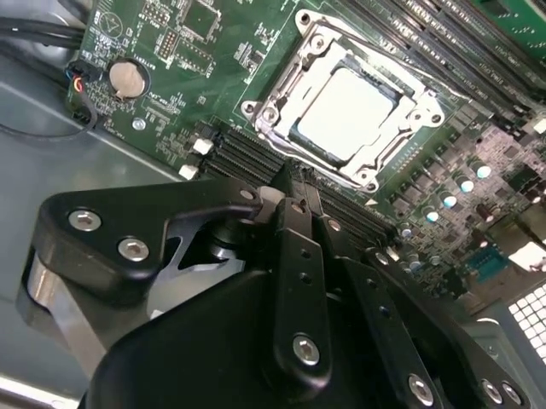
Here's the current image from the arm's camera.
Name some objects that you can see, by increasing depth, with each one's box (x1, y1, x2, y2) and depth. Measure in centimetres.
- silver screw: [293, 336, 320, 366], 6.3 cm
- silver screw: [408, 374, 434, 406], 6.4 cm
- silver screw: [118, 239, 149, 262], 7.0 cm
- silver screw: [68, 210, 102, 232], 7.1 cm
- silver screw: [481, 379, 502, 405], 7.7 cm
- silver screw: [502, 383, 523, 406], 8.0 cm
- black memory slot: [378, 0, 519, 112], 17.4 cm
- black memory slot: [401, 0, 536, 95], 17.8 cm
- black memory slot: [340, 0, 511, 112], 17.8 cm
- black cable: [0, 90, 98, 141], 18.5 cm
- green motherboard: [79, 0, 546, 289], 18.6 cm
- black cable: [0, 17, 84, 37], 18.8 cm
- black cable: [0, 28, 82, 49], 19.2 cm
- silver screw: [262, 107, 279, 124], 19.5 cm
- silver screw: [131, 118, 147, 131], 20.7 cm

